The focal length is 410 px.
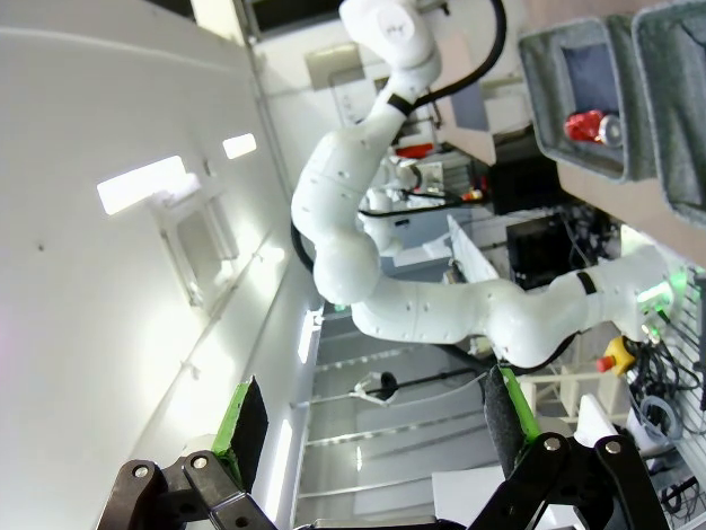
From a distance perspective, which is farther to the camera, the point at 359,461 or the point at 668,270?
the point at 359,461

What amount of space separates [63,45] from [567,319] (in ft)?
8.653

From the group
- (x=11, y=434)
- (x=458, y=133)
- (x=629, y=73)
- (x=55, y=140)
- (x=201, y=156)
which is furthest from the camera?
(x=201, y=156)

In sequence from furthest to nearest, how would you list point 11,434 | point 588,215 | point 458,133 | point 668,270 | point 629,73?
point 588,215 → point 458,133 → point 11,434 → point 668,270 → point 629,73

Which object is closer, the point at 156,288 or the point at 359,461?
the point at 156,288

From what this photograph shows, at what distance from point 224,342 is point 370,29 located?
2642 mm

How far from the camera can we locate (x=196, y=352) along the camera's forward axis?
2.444 meters

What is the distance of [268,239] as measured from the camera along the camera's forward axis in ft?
14.469

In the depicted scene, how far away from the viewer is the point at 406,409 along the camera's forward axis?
3819 mm

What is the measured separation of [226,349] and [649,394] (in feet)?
8.737

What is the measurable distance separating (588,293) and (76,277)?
1.957 m

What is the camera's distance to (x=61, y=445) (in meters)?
1.236

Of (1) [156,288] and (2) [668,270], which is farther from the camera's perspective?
(1) [156,288]

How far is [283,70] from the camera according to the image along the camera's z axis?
532.1 centimetres

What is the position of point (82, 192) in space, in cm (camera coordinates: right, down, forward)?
(-137.7, -38.0, 177.2)

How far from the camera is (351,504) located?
9.183ft

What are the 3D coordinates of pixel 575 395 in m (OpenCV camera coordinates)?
(1.329, 0.768, 2.127)

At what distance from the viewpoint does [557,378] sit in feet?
6.593

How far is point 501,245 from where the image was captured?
296.7 centimetres

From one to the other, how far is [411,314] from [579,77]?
0.503 metres

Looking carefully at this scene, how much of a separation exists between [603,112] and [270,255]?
13.131 feet

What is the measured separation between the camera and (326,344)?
4.860 m

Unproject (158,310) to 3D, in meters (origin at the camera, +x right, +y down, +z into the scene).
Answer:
(-1.127, 0.260, 2.204)
